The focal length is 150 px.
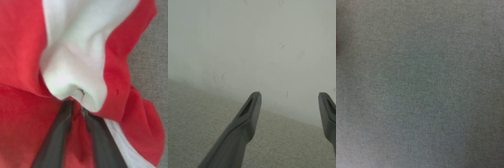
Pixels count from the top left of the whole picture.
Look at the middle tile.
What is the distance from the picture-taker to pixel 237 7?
0.395 meters

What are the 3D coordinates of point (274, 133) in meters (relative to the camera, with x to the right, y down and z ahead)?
(0.037, 0.082, 0.253)

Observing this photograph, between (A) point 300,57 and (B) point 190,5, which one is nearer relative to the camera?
(A) point 300,57

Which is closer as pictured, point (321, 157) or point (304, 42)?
point (321, 157)

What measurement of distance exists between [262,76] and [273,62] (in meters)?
0.058

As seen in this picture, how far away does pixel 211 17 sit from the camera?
0.457m

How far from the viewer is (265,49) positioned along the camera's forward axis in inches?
15.49

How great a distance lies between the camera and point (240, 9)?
0.391m

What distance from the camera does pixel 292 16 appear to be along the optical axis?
320mm

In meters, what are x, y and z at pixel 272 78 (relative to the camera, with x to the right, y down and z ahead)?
(0.056, -0.015, 0.416)

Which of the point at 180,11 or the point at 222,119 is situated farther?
the point at 180,11

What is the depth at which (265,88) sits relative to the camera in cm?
44.3

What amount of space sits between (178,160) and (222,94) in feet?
1.190

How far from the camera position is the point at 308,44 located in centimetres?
32.1

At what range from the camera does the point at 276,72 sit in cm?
40.0

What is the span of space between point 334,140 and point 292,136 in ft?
0.618

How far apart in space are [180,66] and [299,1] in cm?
50.6
